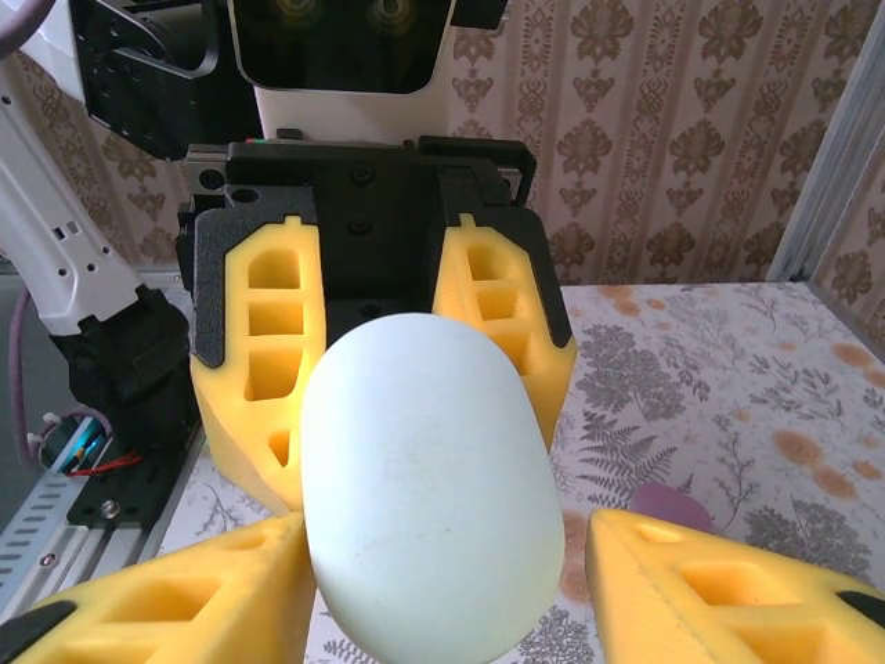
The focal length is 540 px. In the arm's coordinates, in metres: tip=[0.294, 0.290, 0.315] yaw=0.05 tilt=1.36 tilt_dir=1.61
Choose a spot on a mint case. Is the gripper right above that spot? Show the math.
Mint case: at (429, 484)
Spot straight below the gripper: (453, 537)
Offset right in the image ≈ -0.004 m
Offset up in the image ≈ -0.002 m
Image right, in the arm's axes = (cos(yaw), sin(yaw)) = (cos(0.05), sin(0.05)) = (0.999, 0.050)
Image up, in the arm's axes = (-sin(yaw), cos(yaw)) = (-0.050, 0.999)
Move = offset right × image right + offset up × image up = -0.004 × (0.999, 0.050) + (-0.002) × (-0.050, 0.999) = (-0.004, -0.002) m
Goal = tip + move = (0.294, 0.290) + (-0.004, -0.002) = (0.290, 0.288) m
Distance to move = √((-0.004)² + (-0.002)²) = 0.004 m
Lined up (within 0.02 m)? 0.004 < 0.02, so yes
